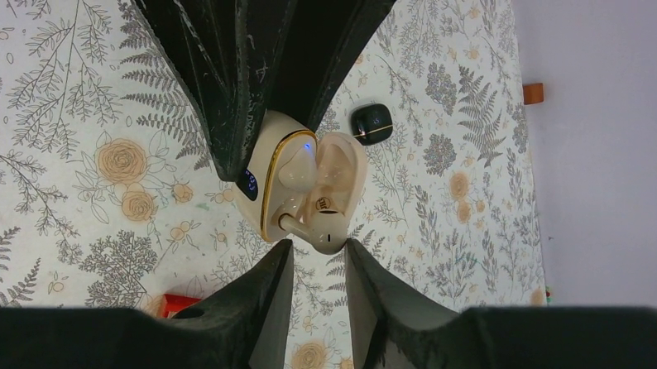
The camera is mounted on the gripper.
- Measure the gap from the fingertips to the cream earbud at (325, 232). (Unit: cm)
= 1.4
